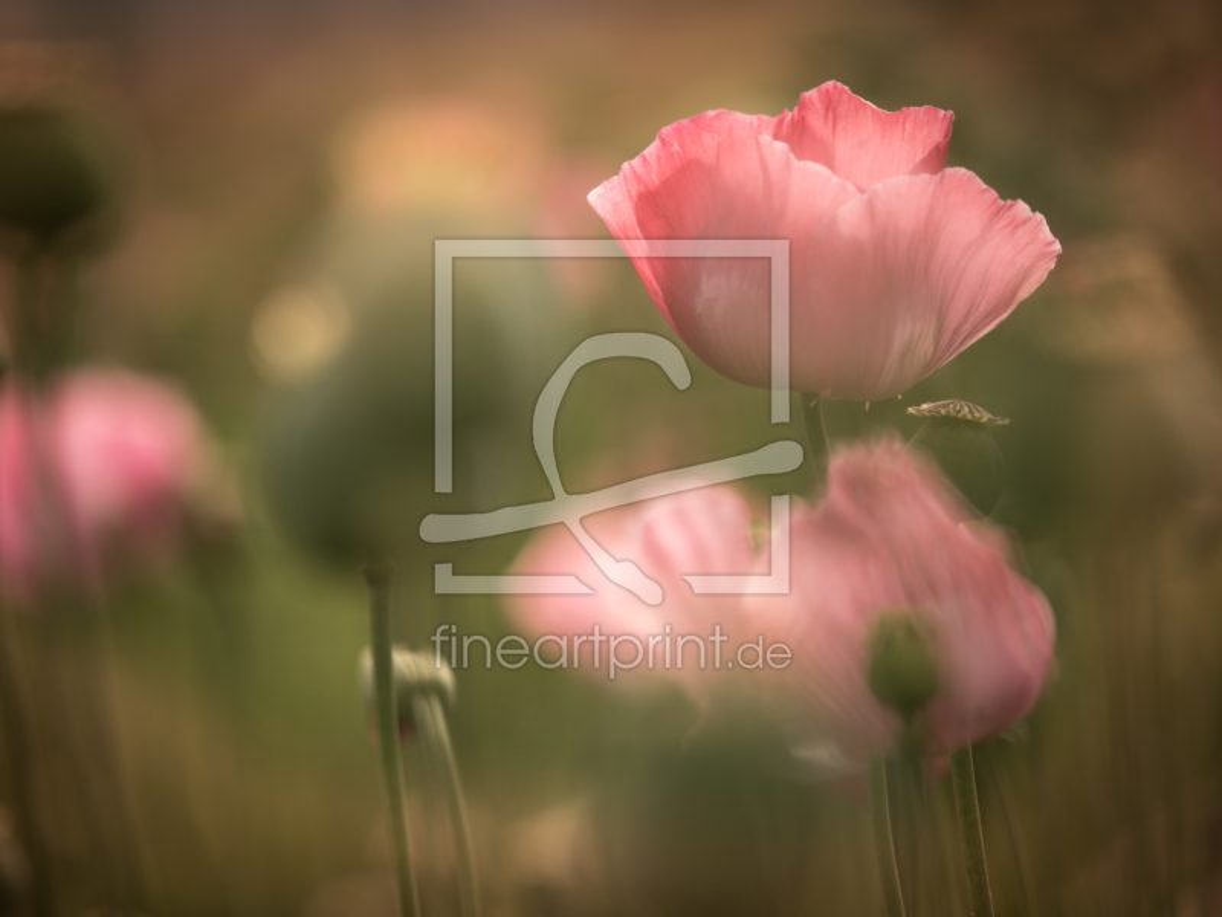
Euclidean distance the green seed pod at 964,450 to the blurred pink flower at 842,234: 0.05 m.
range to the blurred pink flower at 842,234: 0.25 m.
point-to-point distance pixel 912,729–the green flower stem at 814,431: 0.06 m.
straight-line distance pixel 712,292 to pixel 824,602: 0.07 m.
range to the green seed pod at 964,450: 0.26 m.
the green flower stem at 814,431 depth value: 0.26 m.
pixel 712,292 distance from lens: 0.26 m.
